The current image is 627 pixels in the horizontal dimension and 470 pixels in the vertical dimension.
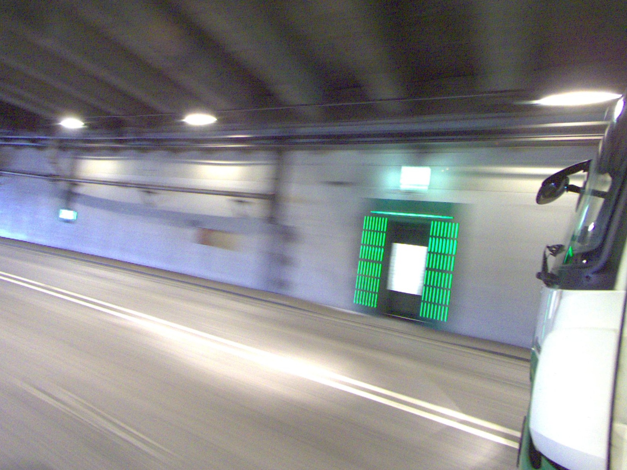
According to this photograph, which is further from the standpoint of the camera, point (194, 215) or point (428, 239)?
point (194, 215)

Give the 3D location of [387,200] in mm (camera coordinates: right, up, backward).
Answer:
(1793, 802, -9486)

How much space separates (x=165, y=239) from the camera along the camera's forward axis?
1281 cm

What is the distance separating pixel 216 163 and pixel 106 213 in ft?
17.3

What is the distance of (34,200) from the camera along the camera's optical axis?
1587 cm

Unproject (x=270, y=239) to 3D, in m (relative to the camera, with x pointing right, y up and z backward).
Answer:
(-1.20, -0.14, -10.92)

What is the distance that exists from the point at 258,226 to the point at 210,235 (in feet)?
5.61

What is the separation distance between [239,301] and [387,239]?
3.97 metres

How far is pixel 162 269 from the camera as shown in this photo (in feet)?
41.7

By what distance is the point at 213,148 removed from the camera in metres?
12.0

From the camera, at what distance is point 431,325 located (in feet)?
28.5

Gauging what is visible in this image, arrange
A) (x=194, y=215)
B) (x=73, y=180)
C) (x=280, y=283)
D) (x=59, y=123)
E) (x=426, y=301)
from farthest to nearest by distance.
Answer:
1. (x=73, y=180)
2. (x=59, y=123)
3. (x=194, y=215)
4. (x=280, y=283)
5. (x=426, y=301)

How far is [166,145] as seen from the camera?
13201 millimetres

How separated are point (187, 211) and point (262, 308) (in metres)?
5.49

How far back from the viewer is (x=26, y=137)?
52.9ft

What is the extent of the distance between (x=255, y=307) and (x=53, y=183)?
12362 mm

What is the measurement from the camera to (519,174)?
8.25 meters

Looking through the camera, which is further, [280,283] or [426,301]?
[280,283]

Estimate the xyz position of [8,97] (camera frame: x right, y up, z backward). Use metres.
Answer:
(-9.62, 4.17, -11.92)

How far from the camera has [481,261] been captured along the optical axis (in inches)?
330

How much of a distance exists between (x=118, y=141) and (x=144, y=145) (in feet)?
3.86

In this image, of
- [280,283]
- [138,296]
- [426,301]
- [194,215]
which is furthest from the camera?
[194,215]
